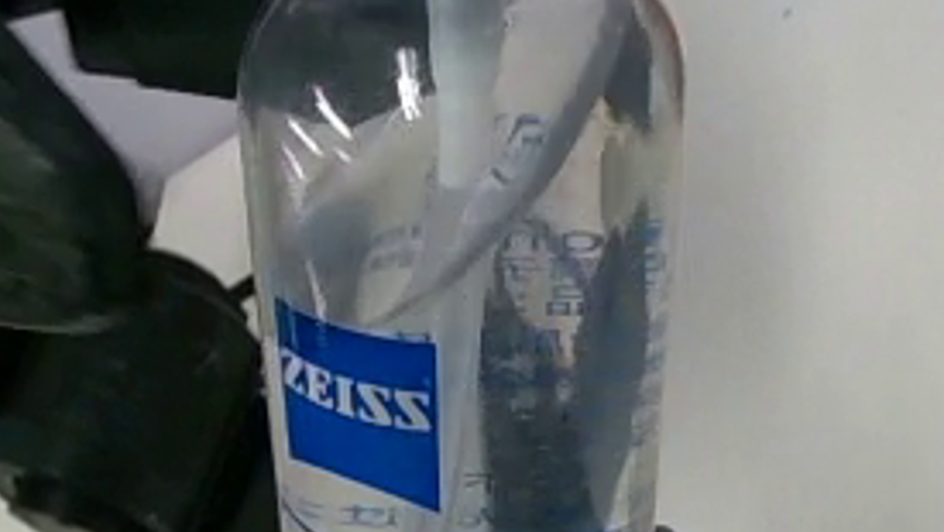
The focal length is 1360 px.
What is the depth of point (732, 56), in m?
0.47
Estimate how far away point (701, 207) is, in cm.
44.2
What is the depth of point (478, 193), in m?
0.09
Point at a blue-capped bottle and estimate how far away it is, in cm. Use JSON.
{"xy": [465, 63], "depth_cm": 8.6}
